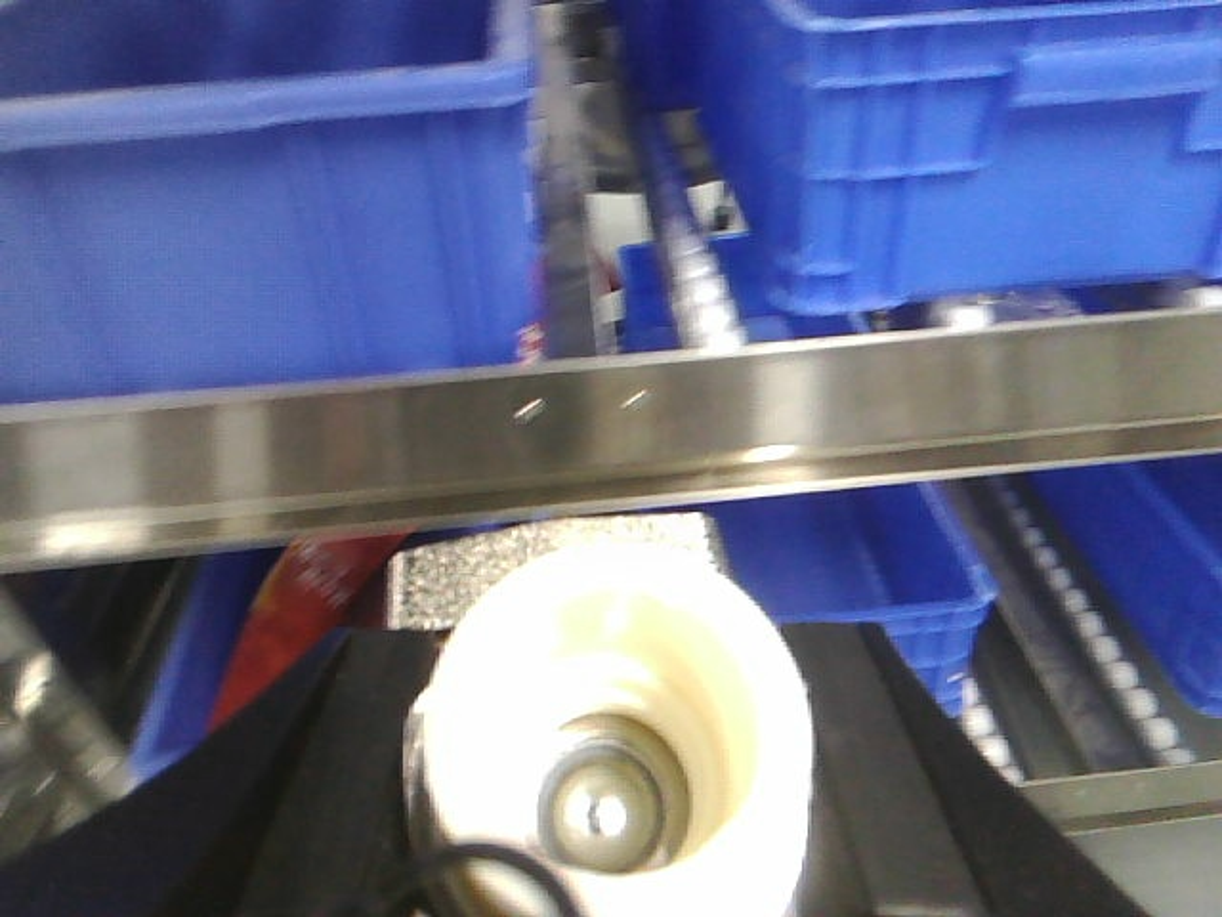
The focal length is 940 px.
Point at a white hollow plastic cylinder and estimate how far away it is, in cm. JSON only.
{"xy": [634, 631], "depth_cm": 10.5}
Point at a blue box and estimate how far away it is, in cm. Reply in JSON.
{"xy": [913, 148], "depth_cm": 49.6}
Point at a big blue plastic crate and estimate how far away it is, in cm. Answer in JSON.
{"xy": [256, 190], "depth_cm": 43.2}
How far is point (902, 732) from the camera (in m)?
0.091
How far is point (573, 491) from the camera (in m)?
0.518
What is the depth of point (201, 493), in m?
0.499
